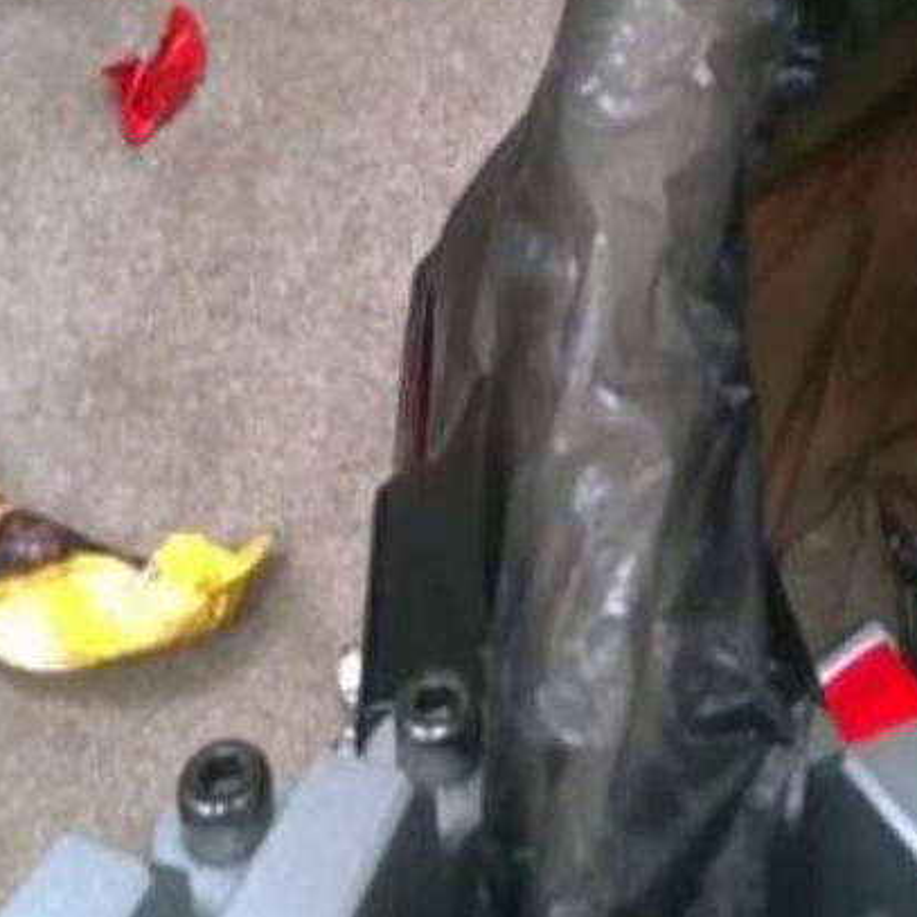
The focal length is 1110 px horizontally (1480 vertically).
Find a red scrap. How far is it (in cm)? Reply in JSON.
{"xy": [152, 70], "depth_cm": 63.5}
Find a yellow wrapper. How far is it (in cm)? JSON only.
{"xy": [21, 557], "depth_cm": 42.0}
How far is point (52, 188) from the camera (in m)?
0.600
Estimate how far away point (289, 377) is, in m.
0.520
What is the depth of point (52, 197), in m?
0.596
